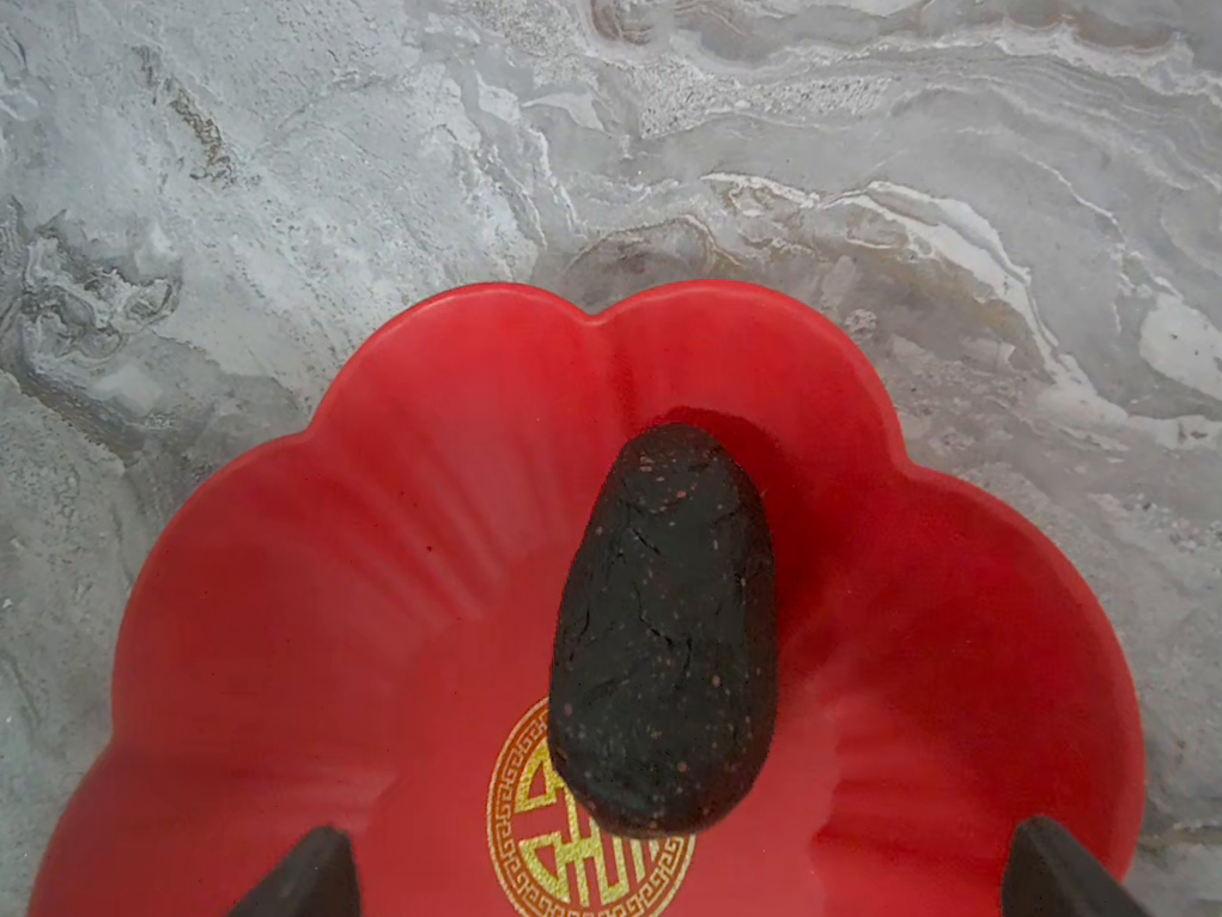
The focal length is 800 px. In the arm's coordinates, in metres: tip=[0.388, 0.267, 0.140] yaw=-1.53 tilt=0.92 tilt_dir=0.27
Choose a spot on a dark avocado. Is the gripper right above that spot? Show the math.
Dark avocado: pixel (664, 625)
Spot straight below the gripper: (802, 824)
Gap right in the image: about -0.019 m
Gap up in the image: about 0.039 m
Image right, in the arm's axes = (cos(yaw), sin(yaw)) = (cos(-1.53), sin(-1.53)) = (0.041, -0.999)
Image up, in the arm's axes = (-sin(yaw), cos(yaw)) = (0.999, 0.041)
Move = gap right * image right + gap up * image up = -0.019 * (0.041, -0.999) + 0.039 * (0.999, 0.041) = (0.038, 0.021) m
Target = tip + move = (0.388, 0.267) + (0.038, 0.021) = (0.426, 0.288) m
Distance to move = sqrt(0.038^2 + 0.021^2) = 0.043 m
Lined up (within 0.02 m)? 0.043 >= 0.02, so no
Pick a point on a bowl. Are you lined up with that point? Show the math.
Bowl: pixel (323, 601)
Spot straight below the gripper: (802, 824)
Gap right in the image: about -0.134 m
Gap up in the image: about 0.057 m
Image right, in the arm's axes = (cos(yaw), sin(yaw)) = (cos(-1.53), sin(-1.53)) = (0.041, -0.999)
Image up, in the arm's axes = (-sin(yaw), cos(yaw)) = (0.999, 0.041)
Move = gap right * image right + gap up * image up = -0.134 * (0.041, -0.999) + 0.057 * (0.999, 0.041) = (0.051, 0.136) m
Target = tip + move = (0.388, 0.267) + (0.051, 0.136) = (0.439, 0.403) m
Distance to move = sqrt(0.051^2 + 0.136^2) = 0.145 m
Lined up (within 0.02 m)? 0.145 >= 0.02, so no
